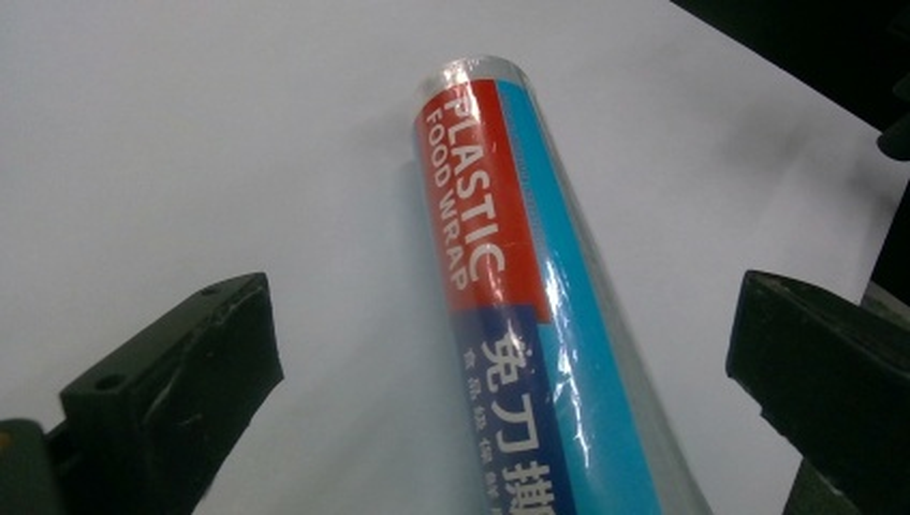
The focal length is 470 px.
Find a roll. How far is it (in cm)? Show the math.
Pixel: (526, 312)
Edges: (455, 341), (603, 278)
Span in the image = sqrt((603 - 455)^2 + (341 - 278)^2) = 161 px
Actual span: about 5.0 cm
Depth = focal length * actual span / span in the image = 470 * 5.0 / 161 = 14.6 cm
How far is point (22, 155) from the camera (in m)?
0.182
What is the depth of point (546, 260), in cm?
14.2
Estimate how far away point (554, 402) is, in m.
0.120
